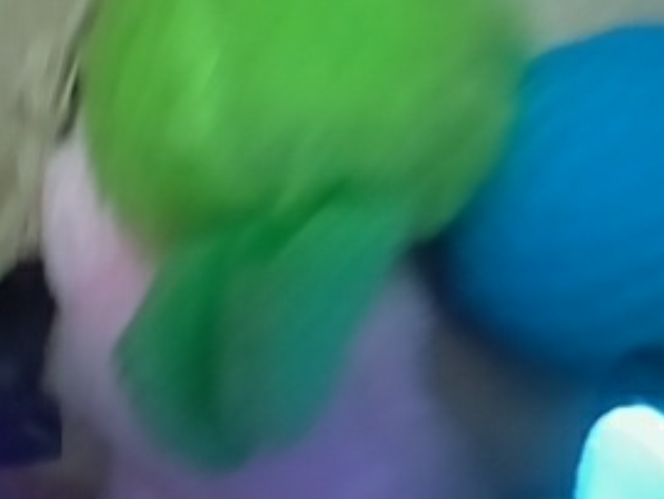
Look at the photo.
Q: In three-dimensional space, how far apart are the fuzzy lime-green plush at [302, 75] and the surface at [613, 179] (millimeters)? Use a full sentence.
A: The estimated distance from the surface at [613, 179] to the fuzzy lime-green plush at [302, 75] is 38 mm.
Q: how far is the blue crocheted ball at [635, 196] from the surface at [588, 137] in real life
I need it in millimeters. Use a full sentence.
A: The distance separating the surface at [588, 137] and the blue crocheted ball at [635, 196] is roughly 8 mm.
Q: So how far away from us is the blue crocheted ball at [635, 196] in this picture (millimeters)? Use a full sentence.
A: Measured from the camera, the blue crocheted ball at [635, 196] is 86 mm away.
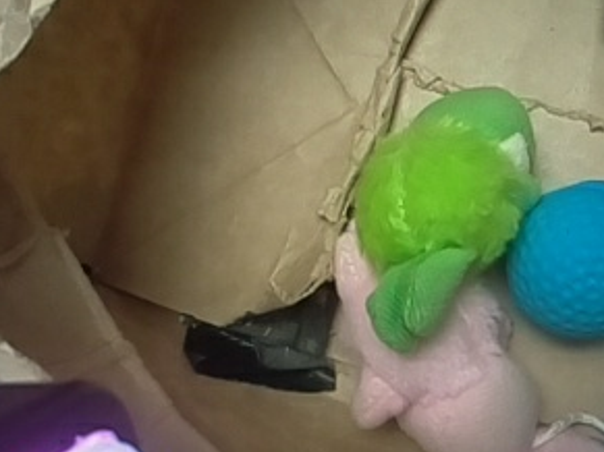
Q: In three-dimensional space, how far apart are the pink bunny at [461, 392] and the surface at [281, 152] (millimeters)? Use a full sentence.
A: The estimated distance from the surface at [281, 152] to the pink bunny at [461, 392] is 95 mm.
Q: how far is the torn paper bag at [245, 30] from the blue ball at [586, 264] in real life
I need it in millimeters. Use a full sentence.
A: The distance separating the blue ball at [586, 264] and the torn paper bag at [245, 30] is roughly 134 mm.
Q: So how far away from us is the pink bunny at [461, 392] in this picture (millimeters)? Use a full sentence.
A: Measured from the camera, the pink bunny at [461, 392] is 175 mm away.
